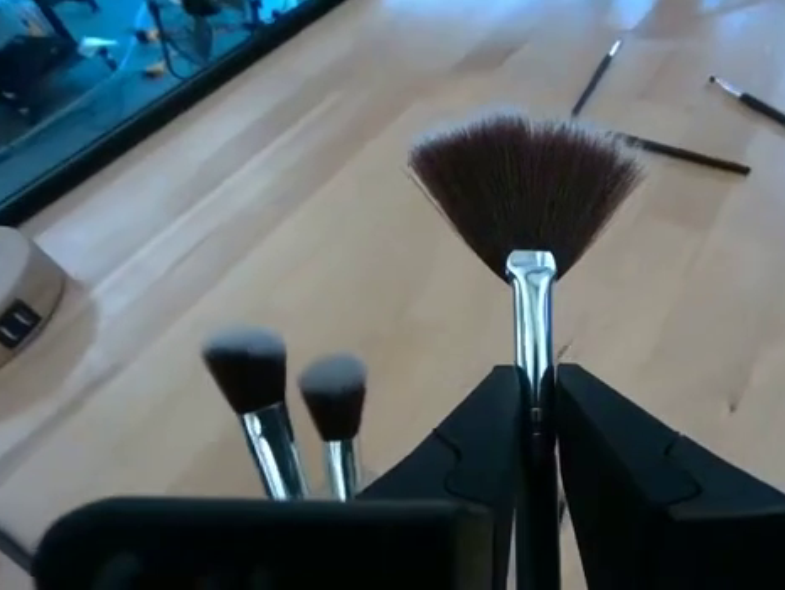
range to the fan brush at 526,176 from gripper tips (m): 0.044
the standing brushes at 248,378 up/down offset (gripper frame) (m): down 0.025
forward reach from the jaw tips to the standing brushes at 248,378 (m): 0.049
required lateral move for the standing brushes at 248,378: left
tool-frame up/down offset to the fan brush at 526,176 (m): up 0.039
